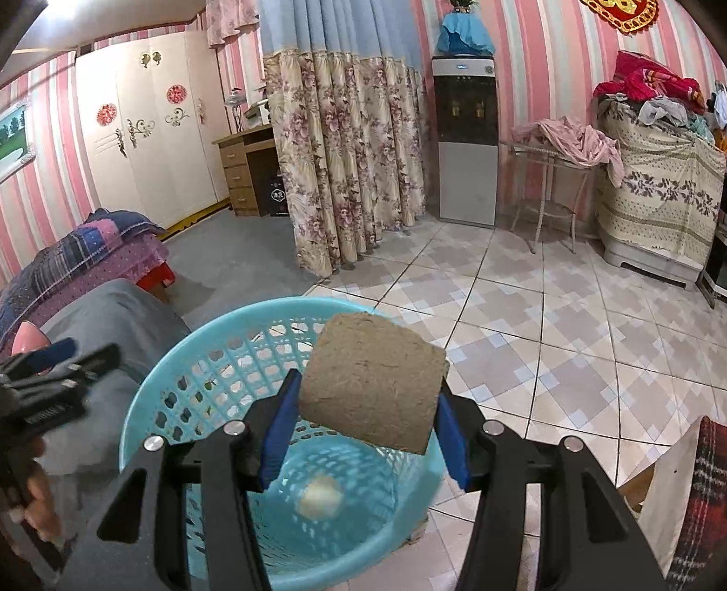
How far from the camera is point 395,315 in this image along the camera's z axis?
1.015 meters

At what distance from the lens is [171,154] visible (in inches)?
80.35

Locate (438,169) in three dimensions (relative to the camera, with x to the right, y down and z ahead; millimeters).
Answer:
(461, -778, 1610)

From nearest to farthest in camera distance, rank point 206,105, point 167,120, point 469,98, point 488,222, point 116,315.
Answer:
point 116,315 < point 469,98 < point 488,222 < point 167,120 < point 206,105

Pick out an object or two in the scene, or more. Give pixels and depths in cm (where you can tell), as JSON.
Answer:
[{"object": "brown cardboard tube", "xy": [373, 379], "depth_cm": 10.1}, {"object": "cloth-covered cabinet", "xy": [659, 202]}, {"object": "water dispenser", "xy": [466, 141]}, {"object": "light blue mesh basket", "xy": [143, 411]}, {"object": "pale crumpled wad", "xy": [320, 500], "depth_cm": 29.9}, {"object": "floral curtain", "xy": [343, 169], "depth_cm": 104.0}]

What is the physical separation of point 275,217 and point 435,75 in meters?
1.557

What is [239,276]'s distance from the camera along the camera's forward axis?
1400 millimetres

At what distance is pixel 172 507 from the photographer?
1.73 inches

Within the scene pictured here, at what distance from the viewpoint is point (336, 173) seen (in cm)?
104.2

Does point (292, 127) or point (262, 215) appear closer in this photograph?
point (292, 127)

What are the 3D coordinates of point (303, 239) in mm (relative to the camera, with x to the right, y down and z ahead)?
(-233, -219, 1093)

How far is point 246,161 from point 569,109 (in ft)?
7.569

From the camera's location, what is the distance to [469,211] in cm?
156.7

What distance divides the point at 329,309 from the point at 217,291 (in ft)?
4.132

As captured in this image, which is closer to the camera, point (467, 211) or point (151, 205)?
point (467, 211)

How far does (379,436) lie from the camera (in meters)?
0.096

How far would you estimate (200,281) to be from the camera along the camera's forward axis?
143.2 cm

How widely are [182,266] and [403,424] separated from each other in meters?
2.013
